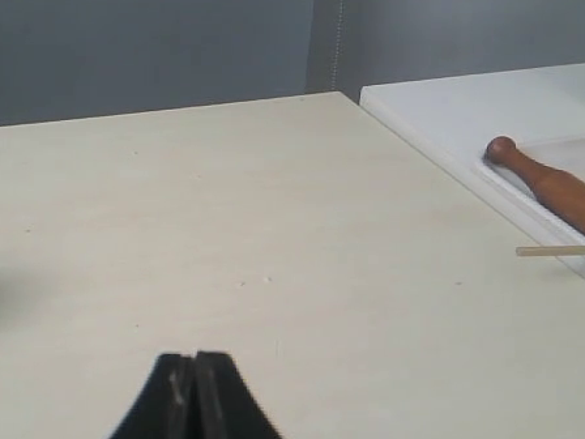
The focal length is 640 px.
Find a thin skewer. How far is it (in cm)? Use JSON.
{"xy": [568, 250], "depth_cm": 42.5}
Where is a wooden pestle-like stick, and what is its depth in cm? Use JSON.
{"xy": [555, 187], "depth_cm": 47.1}
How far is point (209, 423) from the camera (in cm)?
9.0
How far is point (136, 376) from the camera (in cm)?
36.2
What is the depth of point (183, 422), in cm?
9.1
